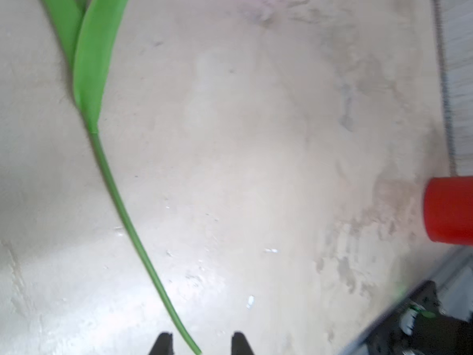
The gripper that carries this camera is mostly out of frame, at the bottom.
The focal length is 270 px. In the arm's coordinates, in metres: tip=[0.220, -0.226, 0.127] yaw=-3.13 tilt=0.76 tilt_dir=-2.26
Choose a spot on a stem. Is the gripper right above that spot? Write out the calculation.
Stem: pixel (93, 135)
Where the gripper would land: (123, 283)
Gap right in the image ≈ -0.023 m
Gap up in the image ≈ 0.093 m
Image right, in the arm's axes = (cos(yaw), sin(yaw)) = (cos(-3.13), sin(-3.13)) = (-1.000, -0.012)
Image up, in the arm's axes = (-sin(yaw), cos(yaw)) = (0.012, -1.000)
Move = gap right * image right + gap up * image up = -0.023 * (-1.000, -0.012) + 0.093 * (0.012, -1.000) = (0.024, -0.093) m
Goal = tip + move = (0.220, -0.226) + (0.024, -0.093) = (0.244, -0.319) m
Distance to move = sqrt(0.024^2 + (-0.093)^2) = 0.096 m
Lined up (within 0.02 m)? 0.096 >= 0.02, so no
